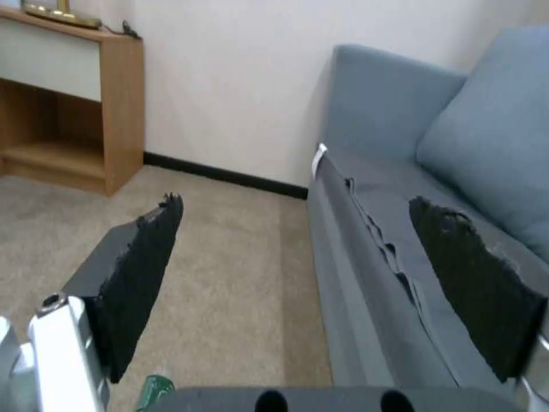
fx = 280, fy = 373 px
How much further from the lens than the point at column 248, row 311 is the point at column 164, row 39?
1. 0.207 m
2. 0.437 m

2. 0.437 m

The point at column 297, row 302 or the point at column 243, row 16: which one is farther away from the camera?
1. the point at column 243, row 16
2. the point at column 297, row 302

1. the point at column 243, row 16

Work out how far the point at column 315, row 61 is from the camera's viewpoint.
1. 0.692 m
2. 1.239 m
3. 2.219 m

2. 1.239 m

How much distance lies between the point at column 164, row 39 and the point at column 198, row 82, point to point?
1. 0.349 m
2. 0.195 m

2. 0.195 m

